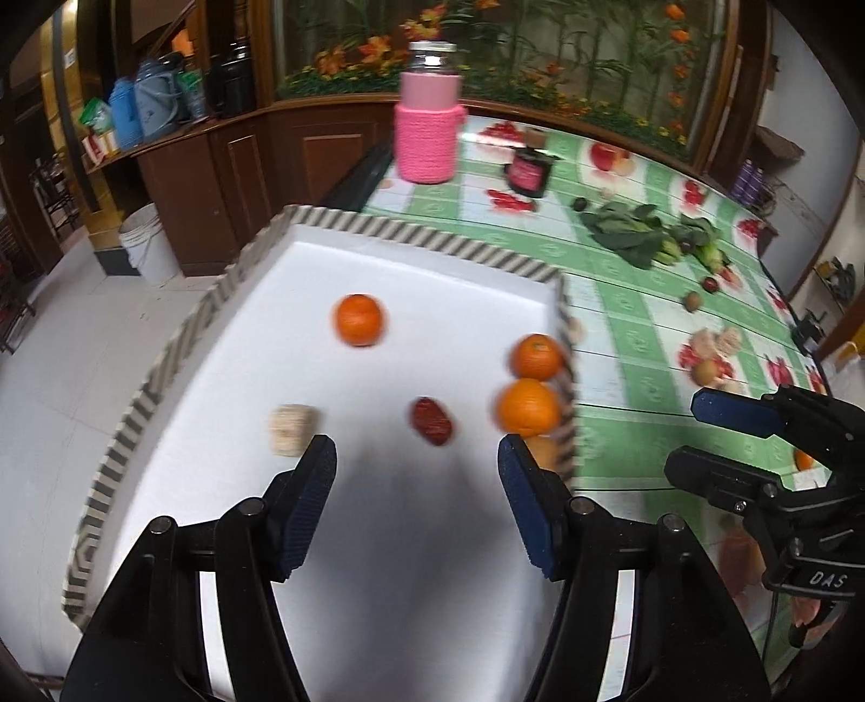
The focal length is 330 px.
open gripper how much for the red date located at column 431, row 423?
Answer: 18 mm.
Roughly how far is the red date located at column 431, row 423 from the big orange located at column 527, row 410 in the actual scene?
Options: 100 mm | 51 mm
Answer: 51 mm
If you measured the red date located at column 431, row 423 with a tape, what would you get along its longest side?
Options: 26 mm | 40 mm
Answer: 26 mm
